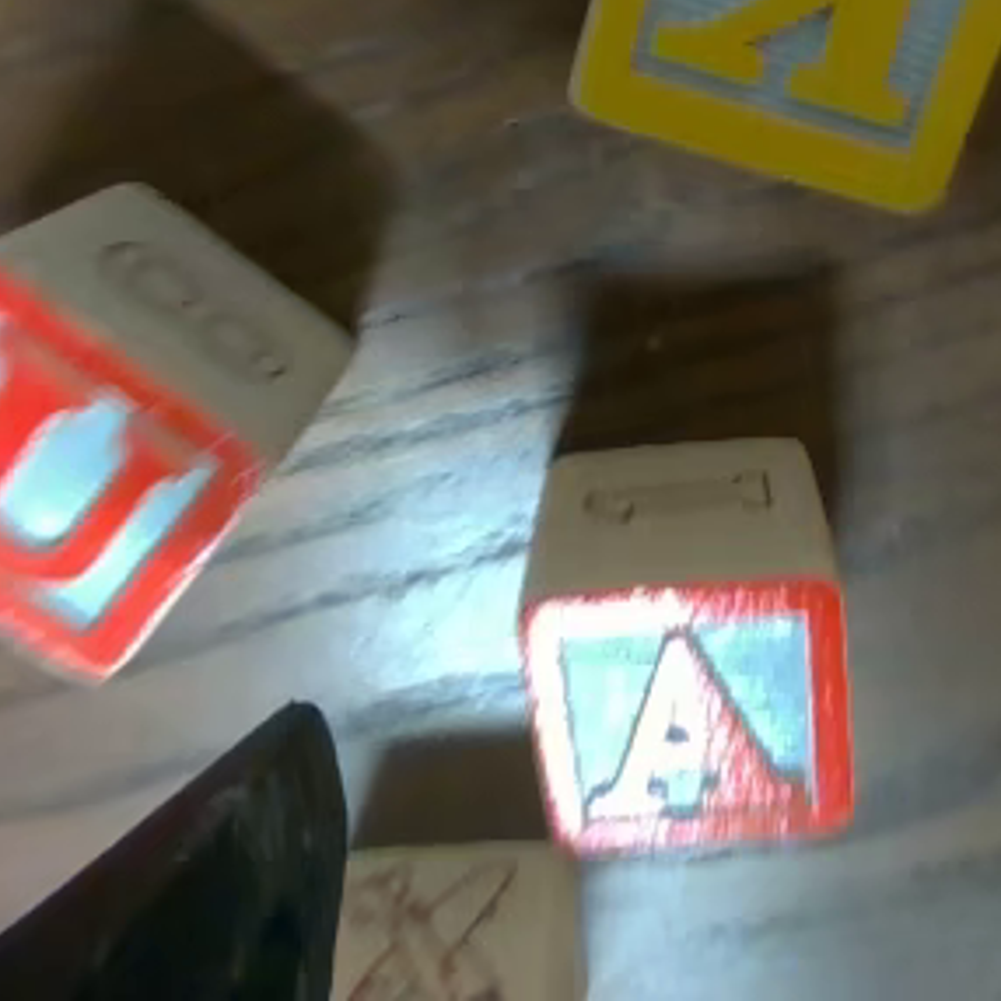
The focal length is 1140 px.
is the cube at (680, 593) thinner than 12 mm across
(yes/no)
no
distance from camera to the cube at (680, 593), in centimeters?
10.1
